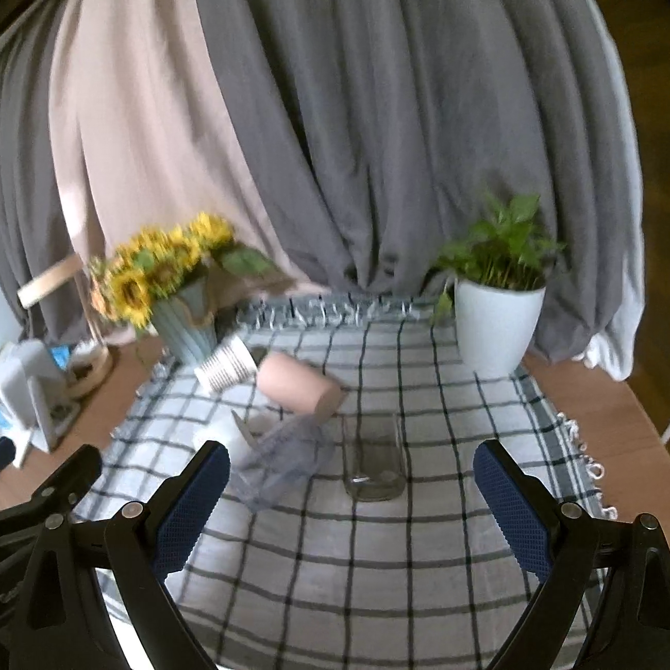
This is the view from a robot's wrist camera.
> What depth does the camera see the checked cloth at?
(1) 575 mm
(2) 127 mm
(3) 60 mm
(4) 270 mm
4
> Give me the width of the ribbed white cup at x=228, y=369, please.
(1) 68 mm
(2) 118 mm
1
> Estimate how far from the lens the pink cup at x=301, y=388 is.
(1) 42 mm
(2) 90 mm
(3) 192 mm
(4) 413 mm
4
